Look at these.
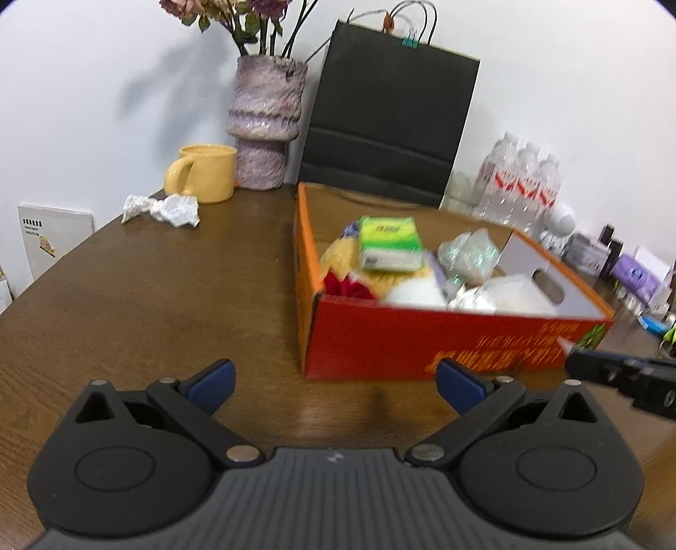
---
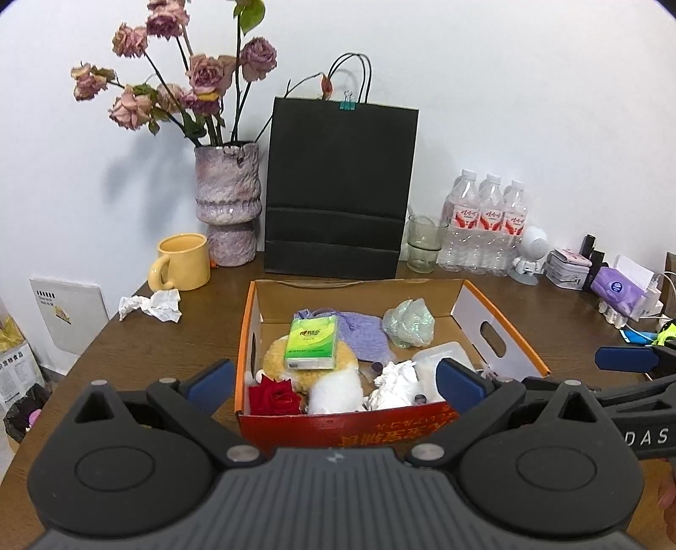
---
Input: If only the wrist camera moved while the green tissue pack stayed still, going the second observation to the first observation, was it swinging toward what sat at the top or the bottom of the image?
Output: the bottom
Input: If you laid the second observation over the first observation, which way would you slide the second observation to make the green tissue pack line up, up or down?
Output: up
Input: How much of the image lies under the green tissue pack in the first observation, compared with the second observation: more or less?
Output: more
